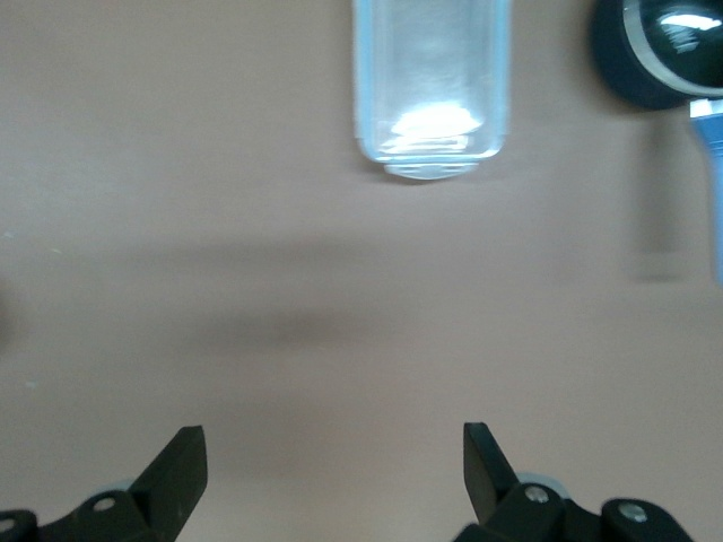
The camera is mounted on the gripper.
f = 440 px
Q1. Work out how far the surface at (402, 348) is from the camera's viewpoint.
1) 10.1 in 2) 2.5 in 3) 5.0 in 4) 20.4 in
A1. 4

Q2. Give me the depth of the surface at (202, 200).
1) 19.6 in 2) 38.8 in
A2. 1

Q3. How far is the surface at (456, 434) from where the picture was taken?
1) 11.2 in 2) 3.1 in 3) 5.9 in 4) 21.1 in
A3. 4

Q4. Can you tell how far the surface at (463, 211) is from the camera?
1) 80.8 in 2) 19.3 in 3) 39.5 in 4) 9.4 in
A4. 2

